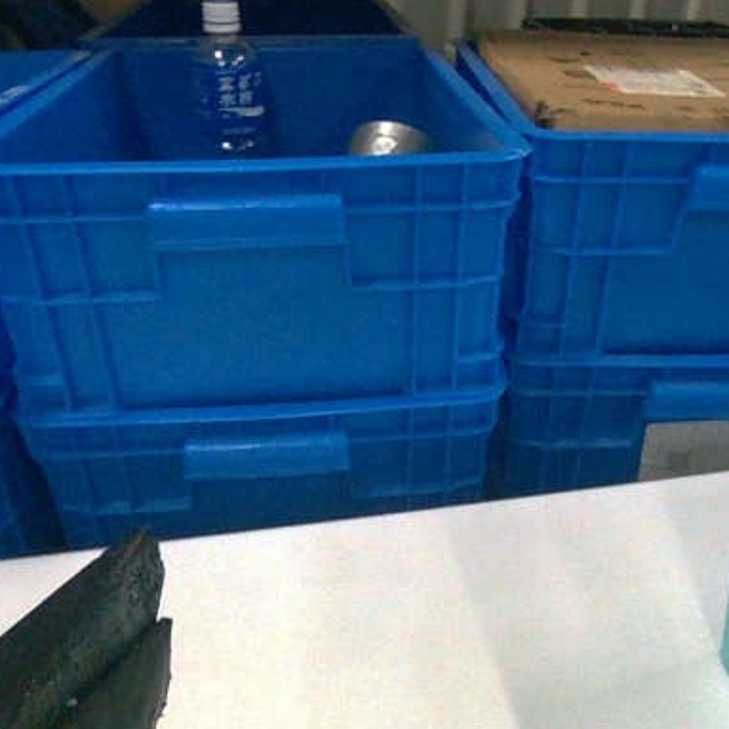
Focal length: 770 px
- the blue box seen at (166, 278) left or right of hand: Left
- the blue box seen at (166, 278) forward offset from fingertips along the gripper's axis: 12.8 inches
